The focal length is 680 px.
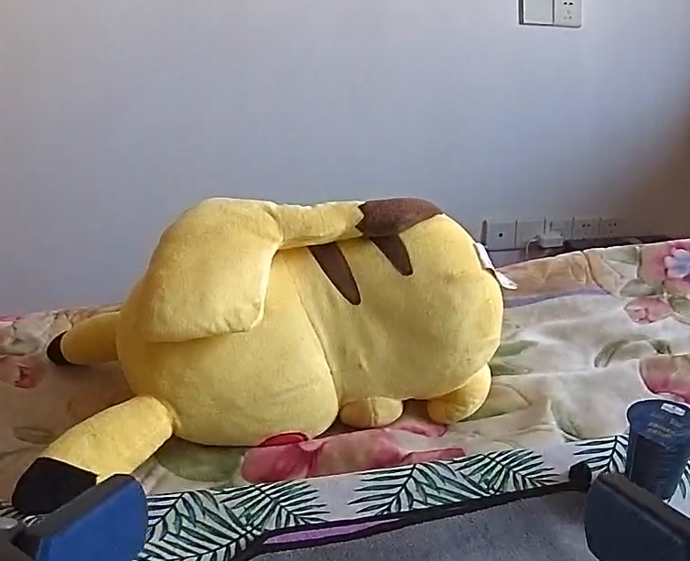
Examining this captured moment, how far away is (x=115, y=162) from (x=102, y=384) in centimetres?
93.7

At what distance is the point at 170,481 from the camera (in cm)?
56.7

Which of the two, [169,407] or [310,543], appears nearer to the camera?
[310,543]

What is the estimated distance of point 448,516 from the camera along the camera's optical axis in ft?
1.647

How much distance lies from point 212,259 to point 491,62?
121.6 cm

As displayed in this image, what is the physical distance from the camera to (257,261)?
0.609 m

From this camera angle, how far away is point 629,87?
1.650 metres

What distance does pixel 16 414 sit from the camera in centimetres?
67.2

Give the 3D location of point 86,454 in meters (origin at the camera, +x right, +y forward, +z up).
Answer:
(-0.219, 0.534, -0.144)

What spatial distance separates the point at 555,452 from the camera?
22.73 inches

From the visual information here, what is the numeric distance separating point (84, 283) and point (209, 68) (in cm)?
61.7

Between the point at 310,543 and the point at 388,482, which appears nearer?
the point at 310,543

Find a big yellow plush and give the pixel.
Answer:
(310, 330)

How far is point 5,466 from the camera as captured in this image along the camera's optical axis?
0.587 m

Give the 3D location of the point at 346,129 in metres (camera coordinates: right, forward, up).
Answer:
(0.002, 1.602, 0.360)

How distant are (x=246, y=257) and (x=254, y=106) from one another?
103.1 centimetres

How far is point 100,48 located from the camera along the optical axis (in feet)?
4.729

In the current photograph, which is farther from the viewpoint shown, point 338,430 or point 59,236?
point 59,236
